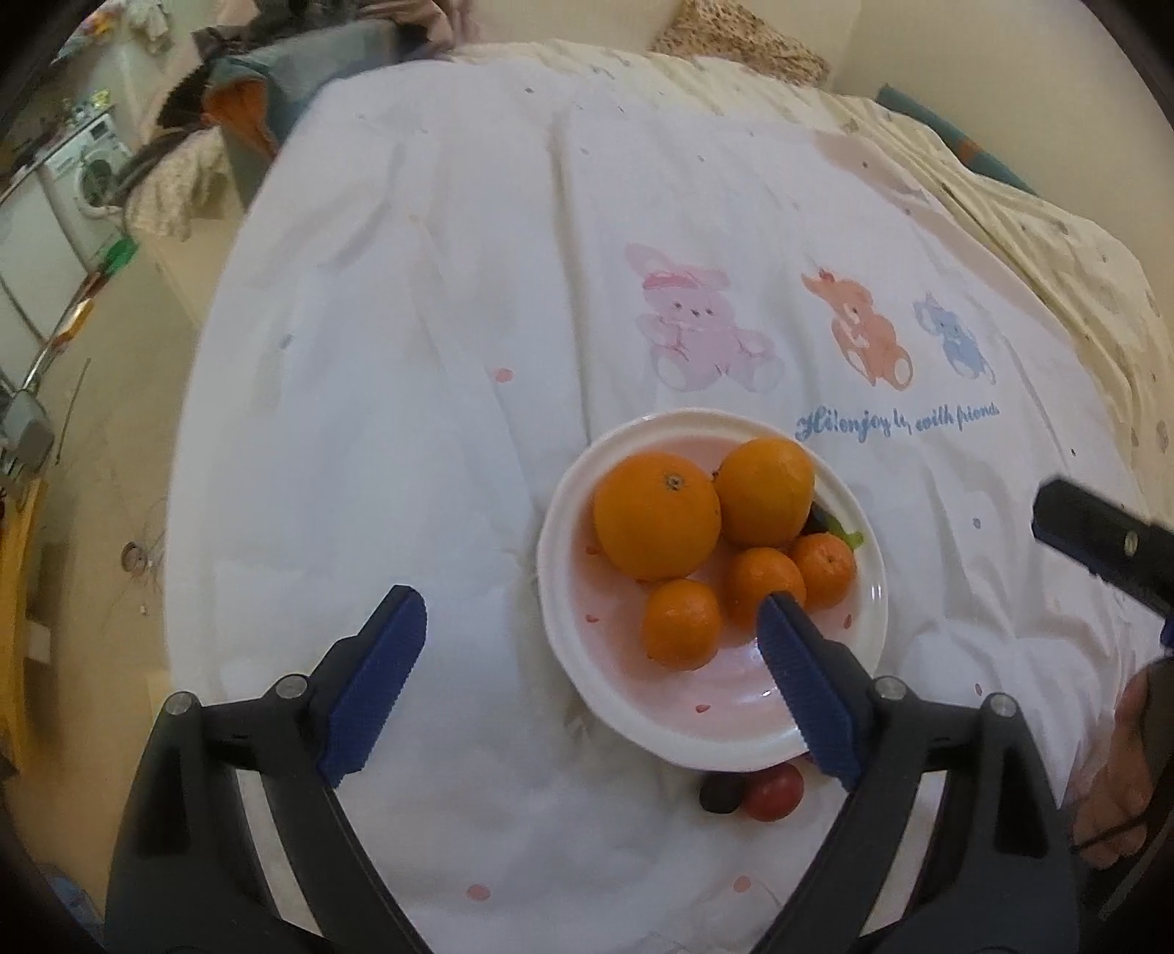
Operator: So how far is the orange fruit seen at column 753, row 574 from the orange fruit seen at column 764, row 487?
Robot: 4.3cm.
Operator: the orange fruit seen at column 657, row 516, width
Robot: 5.9cm.
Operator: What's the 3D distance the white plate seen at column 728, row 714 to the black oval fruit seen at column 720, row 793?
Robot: 4.1cm.
